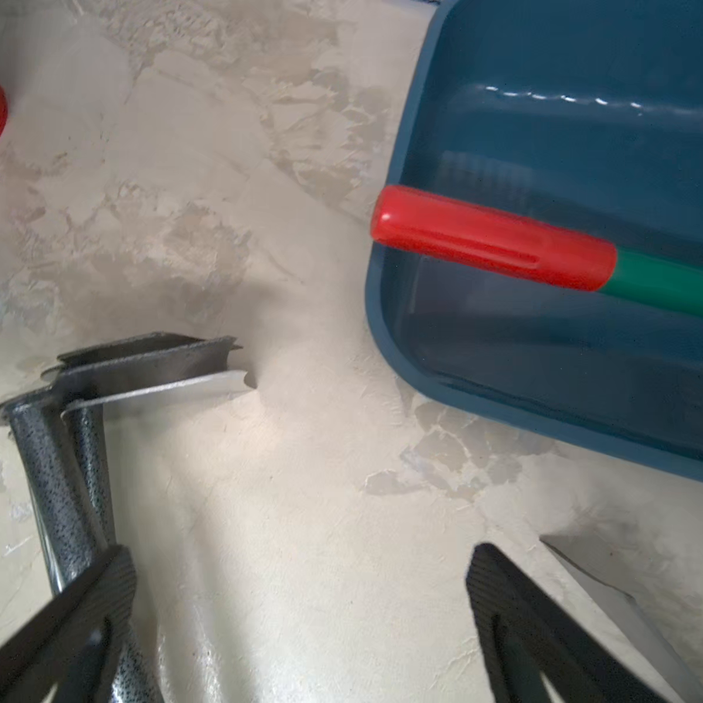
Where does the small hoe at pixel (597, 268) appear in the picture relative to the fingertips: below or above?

above

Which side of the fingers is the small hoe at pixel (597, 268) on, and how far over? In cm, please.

right by 13.7

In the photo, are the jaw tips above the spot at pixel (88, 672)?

yes

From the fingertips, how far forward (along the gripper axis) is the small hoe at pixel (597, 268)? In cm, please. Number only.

11.8

